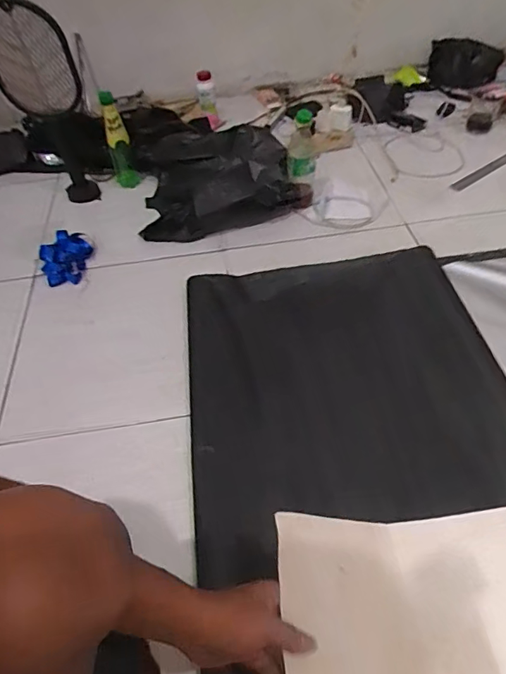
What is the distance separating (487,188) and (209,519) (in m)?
0.99

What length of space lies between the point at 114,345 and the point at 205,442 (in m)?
0.30

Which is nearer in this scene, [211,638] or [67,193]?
[211,638]

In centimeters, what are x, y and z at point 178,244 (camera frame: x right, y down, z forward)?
(-15.8, -19.7, 102.4)

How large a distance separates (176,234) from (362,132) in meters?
0.62

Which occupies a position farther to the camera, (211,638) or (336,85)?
(336,85)

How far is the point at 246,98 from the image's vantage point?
143.1cm

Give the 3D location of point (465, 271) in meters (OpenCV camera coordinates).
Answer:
(0.400, -0.123, 0.907)

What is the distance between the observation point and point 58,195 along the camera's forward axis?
1.16m

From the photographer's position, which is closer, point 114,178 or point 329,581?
point 329,581

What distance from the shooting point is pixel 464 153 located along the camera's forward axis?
4.008ft

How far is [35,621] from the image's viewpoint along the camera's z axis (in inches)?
9.33

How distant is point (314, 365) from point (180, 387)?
0.24 m

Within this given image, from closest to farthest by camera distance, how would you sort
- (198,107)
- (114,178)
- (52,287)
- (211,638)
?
(211,638)
(52,287)
(114,178)
(198,107)

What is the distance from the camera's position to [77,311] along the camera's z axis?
93.3cm

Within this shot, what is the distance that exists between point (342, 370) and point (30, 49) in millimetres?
783

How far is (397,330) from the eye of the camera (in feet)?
2.76

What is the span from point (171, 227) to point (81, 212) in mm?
245

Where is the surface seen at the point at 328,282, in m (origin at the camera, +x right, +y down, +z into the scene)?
(0.141, -0.102, 0.899)

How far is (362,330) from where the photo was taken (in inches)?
33.23

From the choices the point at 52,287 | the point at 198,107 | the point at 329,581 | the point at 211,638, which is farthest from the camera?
the point at 198,107

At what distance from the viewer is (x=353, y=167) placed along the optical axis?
122.2 centimetres

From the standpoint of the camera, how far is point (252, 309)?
2.866 ft
